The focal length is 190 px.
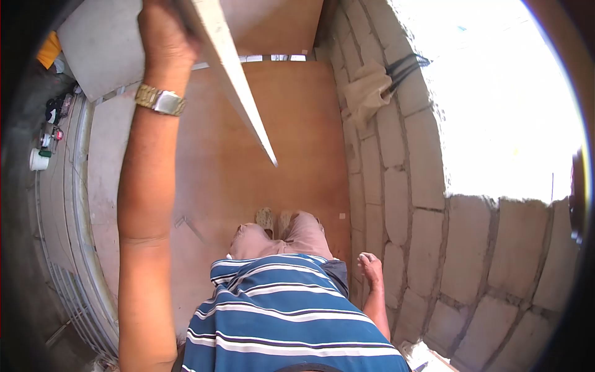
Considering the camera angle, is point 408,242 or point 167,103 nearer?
point 167,103

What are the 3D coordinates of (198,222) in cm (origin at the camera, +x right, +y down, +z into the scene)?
(-69.2, 19.3, 123.8)

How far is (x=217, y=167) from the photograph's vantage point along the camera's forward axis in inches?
47.85

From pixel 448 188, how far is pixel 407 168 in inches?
9.83

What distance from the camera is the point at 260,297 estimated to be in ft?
0.932

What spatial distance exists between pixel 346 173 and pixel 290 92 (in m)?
0.756

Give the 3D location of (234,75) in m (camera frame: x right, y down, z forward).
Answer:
(-0.073, -0.146, 0.191)

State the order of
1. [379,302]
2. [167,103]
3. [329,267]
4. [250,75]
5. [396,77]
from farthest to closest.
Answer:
1. [250,75]
2. [396,77]
3. [329,267]
4. [379,302]
5. [167,103]

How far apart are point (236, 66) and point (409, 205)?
867 millimetres

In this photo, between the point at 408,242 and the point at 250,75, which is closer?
the point at 408,242

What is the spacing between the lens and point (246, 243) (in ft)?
2.235

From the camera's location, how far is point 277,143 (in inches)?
53.32

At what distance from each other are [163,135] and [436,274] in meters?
0.928

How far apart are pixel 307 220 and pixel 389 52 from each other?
95.9 centimetres

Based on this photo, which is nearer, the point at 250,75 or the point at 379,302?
the point at 379,302

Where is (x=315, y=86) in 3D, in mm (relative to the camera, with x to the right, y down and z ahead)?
(161, -849, 1317)

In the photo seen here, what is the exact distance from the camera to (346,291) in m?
0.534

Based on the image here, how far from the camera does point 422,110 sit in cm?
60.5

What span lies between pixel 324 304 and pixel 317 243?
0.390 metres

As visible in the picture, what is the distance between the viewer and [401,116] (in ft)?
2.424

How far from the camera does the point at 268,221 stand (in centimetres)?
126.6

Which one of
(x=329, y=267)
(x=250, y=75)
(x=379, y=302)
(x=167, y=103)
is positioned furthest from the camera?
(x=250, y=75)

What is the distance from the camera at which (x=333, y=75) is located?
4.442ft
